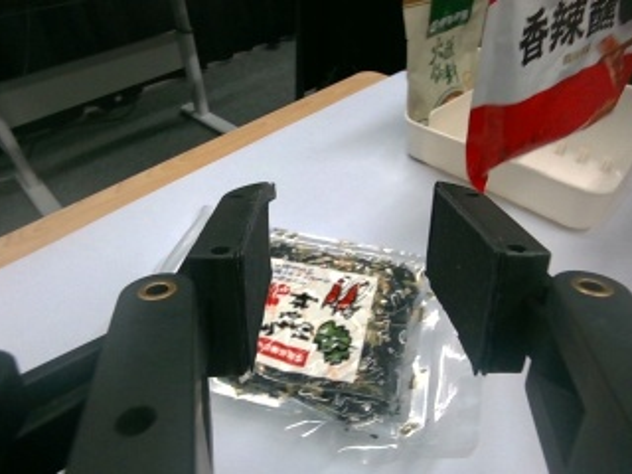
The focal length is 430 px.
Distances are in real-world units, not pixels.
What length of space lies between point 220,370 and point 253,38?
2.81 meters

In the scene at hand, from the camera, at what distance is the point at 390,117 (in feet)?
1.90

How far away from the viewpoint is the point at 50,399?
2.66 inches

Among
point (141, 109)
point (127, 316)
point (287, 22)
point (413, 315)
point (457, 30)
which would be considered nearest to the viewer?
point (127, 316)

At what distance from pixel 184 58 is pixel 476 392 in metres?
1.87

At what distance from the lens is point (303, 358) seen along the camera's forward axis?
29.0 cm

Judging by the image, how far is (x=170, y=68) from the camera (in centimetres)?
181.8

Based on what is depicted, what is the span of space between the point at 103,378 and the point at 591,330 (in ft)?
0.23

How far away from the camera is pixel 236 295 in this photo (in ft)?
0.27

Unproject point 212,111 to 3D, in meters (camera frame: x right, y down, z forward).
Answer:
(-0.498, -0.603, 2.066)

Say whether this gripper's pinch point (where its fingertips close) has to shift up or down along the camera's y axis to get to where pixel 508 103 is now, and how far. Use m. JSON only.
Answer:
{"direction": "up", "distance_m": 0.075}

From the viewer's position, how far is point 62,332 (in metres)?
0.33

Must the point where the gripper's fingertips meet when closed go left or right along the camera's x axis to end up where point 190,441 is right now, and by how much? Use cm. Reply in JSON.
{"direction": "left", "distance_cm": 2.1}

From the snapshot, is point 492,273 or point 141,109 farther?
point 141,109

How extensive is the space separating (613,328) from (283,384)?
23.8 cm

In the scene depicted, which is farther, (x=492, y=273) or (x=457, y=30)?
(x=457, y=30)

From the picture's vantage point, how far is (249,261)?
87mm

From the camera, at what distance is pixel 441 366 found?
282mm

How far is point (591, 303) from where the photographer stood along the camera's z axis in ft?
0.23

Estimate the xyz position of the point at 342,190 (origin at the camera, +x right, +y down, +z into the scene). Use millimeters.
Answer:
(29, -50, 459)

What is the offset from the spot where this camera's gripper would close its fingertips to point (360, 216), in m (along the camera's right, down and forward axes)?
(0.038, -0.016, 0.319)

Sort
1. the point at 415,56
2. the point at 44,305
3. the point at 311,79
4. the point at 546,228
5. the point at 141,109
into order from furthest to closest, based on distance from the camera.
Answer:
1. the point at 141,109
2. the point at 311,79
3. the point at 415,56
4. the point at 546,228
5. the point at 44,305

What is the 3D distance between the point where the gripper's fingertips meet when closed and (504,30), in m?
0.18

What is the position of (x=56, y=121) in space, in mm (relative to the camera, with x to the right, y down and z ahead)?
(-1176, -524, 1950)

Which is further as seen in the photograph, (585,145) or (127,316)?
(585,145)

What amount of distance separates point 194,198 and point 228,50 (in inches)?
92.21
